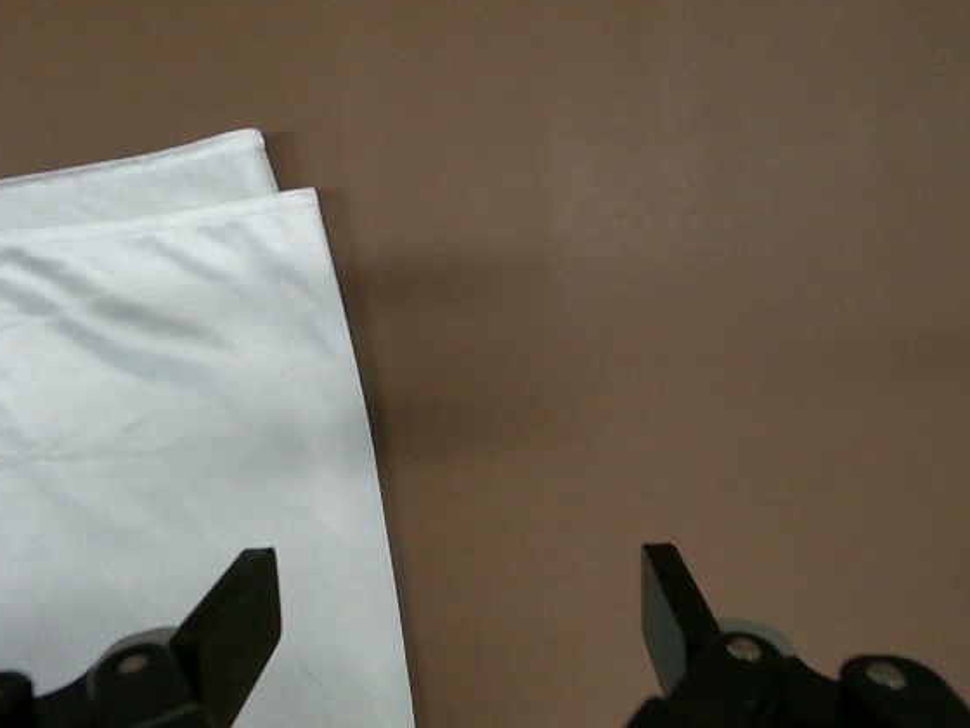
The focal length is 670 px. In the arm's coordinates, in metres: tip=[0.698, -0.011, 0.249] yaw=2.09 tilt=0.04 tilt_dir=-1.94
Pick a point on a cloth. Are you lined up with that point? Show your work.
Cloth: at (158, 416)
Spot straight below the gripper: (494, 376)
Offset right in the image ≈ -0.209 m
Offset up in the image ≈ -0.023 m
Image right, in the arm's axes = (cos(yaw), sin(yaw)) = (cos(2.09), sin(2.09)) = (-0.496, 0.868)
Image up, in the arm's axes = (-sin(yaw), cos(yaw)) = (-0.868, -0.496)
Move = offset right × image right + offset up × image up = -0.209 × (-0.496, 0.868) + (-0.023) × (-0.868, -0.496) = (0.124, -0.170) m
Target = tip + move = (0.698, -0.011) + (0.124, -0.170) = (0.822, -0.181) m
Length of the move = √(0.124² + (-0.170)²) = 0.210 m
Lined up (within 0.02 m)? 0.210 ≥ 0.02, so no
